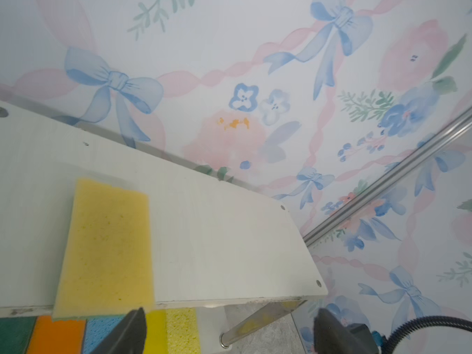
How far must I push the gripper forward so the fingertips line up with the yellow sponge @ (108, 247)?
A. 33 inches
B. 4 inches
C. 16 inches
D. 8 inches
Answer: B.
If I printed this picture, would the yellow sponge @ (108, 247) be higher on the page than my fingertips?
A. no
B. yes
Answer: B.
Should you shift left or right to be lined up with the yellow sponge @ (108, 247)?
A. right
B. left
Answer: B.
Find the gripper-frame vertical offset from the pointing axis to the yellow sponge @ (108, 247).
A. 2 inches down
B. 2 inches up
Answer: A.
